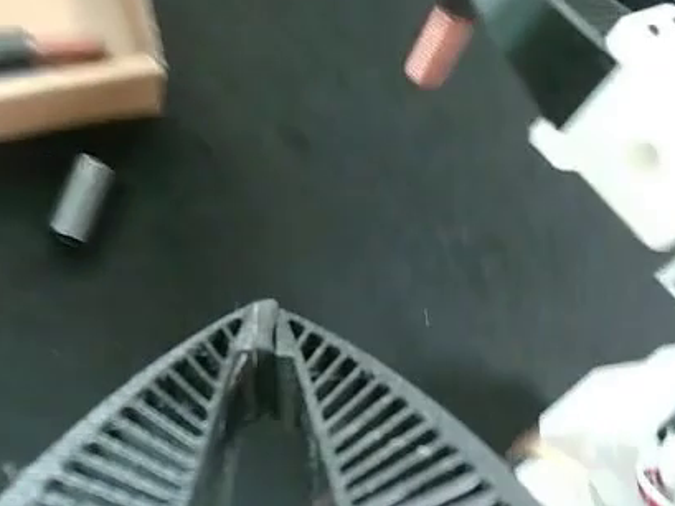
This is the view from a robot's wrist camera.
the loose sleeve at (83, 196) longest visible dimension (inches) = 1.5
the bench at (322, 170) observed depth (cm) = 34.8
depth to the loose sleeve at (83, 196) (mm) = 316
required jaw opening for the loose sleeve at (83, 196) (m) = 0.017
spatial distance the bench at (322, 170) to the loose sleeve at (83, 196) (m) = 0.106
